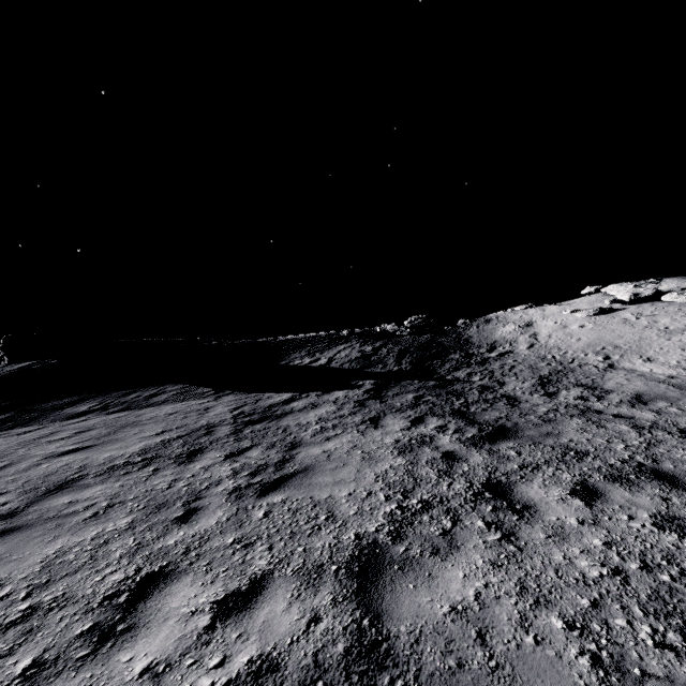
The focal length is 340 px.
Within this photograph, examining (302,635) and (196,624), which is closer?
(302,635)

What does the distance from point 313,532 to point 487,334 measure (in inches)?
650

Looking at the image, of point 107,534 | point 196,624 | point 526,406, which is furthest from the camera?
point 526,406

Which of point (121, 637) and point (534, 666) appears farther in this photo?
point (121, 637)

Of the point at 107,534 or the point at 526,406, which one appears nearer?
the point at 107,534

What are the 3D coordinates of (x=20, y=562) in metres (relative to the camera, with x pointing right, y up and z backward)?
(-3.67, -2.50, -3.91)

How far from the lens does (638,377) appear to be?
9.50m

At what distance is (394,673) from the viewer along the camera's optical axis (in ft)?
7.26

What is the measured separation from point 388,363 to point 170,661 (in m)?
13.7

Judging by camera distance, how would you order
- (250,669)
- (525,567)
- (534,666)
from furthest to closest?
1. (525,567)
2. (250,669)
3. (534,666)

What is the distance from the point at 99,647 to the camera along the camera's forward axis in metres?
2.65

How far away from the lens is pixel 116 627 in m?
2.84

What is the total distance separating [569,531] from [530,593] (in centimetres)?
111

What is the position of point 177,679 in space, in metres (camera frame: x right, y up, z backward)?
(-1.12, -2.28, -2.32)

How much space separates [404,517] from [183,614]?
240 centimetres

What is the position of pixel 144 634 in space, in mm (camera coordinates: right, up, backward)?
(-1587, -2323, -2738)

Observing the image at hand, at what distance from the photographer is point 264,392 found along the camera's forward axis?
13.1 m

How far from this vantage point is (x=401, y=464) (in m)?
5.66

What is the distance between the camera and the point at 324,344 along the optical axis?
20.8 metres

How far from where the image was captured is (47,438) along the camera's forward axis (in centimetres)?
925

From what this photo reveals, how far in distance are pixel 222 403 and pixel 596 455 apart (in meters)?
10.4

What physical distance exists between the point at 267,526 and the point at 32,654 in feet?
6.97

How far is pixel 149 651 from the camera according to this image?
2.57 metres
